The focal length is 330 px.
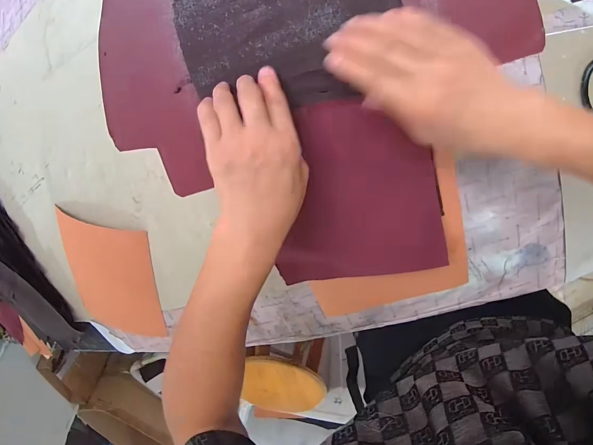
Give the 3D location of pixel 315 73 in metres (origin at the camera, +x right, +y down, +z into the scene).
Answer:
(0.012, -0.148, 0.306)

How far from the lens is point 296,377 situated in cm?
80.4

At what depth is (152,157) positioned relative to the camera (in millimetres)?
383

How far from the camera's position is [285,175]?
0.288 metres

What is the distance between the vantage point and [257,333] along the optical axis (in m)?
0.510

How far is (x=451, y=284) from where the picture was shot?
0.418 metres

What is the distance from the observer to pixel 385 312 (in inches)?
17.82

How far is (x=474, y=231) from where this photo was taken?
1.215ft

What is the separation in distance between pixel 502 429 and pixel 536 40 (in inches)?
14.64

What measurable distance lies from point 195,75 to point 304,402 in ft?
2.871

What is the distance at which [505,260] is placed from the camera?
38.1cm

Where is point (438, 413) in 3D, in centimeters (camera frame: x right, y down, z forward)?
(10.1, 15.2, 20.8)

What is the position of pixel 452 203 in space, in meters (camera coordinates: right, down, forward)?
(0.184, -0.023, 0.357)

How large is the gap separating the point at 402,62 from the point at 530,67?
184mm

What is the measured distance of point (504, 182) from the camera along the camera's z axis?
334 millimetres

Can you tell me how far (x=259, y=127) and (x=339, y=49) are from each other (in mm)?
94
